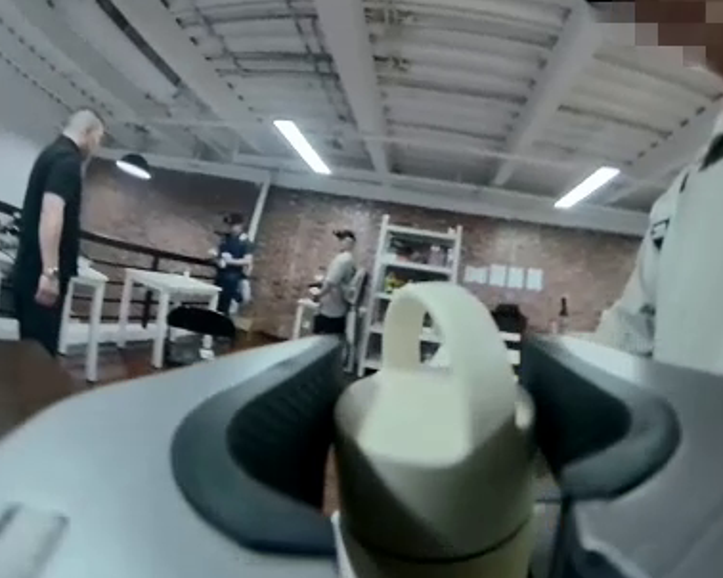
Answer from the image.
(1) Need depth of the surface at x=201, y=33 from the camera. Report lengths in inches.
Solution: 76.5
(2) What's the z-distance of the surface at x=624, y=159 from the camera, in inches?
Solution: 89.7
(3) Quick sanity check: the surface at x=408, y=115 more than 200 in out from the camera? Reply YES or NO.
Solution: NO
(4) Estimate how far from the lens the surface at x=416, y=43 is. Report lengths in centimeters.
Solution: 161.8
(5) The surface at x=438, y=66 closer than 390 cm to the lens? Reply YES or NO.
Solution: YES
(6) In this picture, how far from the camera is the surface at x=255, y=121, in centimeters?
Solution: 341.4
